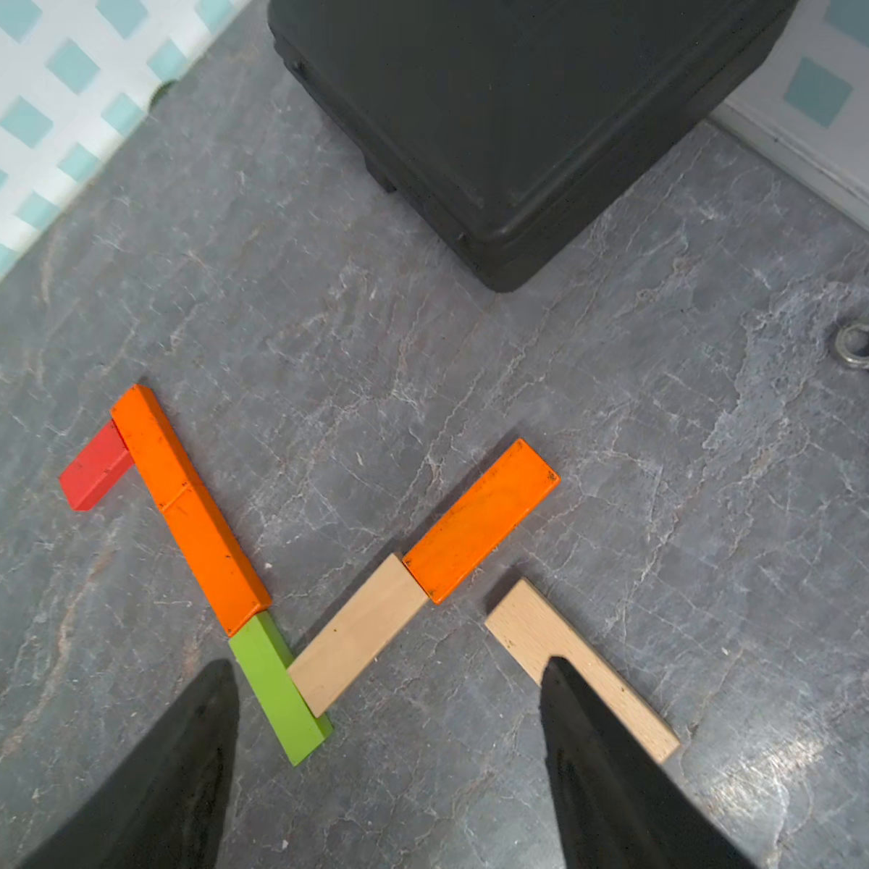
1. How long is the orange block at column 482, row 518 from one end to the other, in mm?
around 90 mm
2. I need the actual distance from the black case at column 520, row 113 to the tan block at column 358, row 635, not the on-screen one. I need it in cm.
around 26.4 cm
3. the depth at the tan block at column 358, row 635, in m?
around 0.267 m
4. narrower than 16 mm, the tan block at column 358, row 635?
no
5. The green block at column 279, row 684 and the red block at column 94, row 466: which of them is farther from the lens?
the red block
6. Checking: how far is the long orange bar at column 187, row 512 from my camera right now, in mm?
around 318 mm
